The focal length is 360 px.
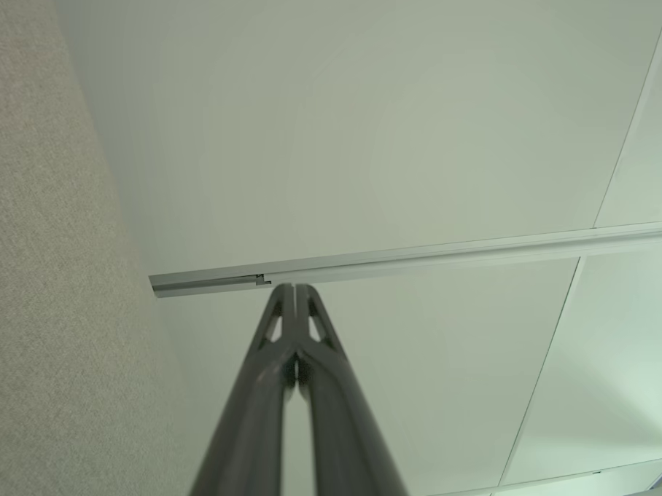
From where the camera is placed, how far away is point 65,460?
0.209m

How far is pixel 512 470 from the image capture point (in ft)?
4.510

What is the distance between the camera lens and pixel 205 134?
0.625 m

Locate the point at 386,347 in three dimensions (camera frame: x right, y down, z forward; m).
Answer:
(0.149, 0.269, 0.960)

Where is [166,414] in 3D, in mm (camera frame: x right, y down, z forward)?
(-198, 202, 406)

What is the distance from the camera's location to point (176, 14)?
535mm

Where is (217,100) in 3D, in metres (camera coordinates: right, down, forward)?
(-0.191, -0.250, 0.602)

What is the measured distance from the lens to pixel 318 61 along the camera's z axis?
0.603 metres

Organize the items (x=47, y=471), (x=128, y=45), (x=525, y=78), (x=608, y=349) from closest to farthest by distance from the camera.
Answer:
1. (x=47, y=471)
2. (x=128, y=45)
3. (x=525, y=78)
4. (x=608, y=349)

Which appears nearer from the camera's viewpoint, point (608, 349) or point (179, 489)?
point (179, 489)

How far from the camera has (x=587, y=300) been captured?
98.1 cm

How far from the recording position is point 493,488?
142.6 centimetres

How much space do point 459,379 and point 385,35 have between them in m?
0.921

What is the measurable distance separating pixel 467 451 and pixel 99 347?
4.424 ft

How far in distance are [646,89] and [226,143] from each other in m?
0.806

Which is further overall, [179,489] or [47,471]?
[179,489]

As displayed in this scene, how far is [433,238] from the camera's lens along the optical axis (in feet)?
2.658

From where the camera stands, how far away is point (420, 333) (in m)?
0.953

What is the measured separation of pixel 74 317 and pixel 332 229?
21.85 inches

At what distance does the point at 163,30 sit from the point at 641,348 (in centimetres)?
148.2

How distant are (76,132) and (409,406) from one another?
108.8 cm

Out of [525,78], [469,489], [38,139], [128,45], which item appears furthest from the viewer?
[469,489]
